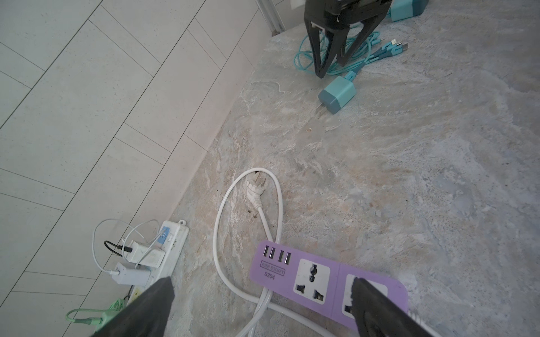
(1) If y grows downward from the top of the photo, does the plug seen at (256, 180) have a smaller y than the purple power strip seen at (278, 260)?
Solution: Yes
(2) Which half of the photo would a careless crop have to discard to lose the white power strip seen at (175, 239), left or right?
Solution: Left
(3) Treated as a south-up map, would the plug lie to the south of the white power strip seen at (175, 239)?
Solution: Yes
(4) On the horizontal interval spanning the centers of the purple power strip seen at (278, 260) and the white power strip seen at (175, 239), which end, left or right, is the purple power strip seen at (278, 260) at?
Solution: Right
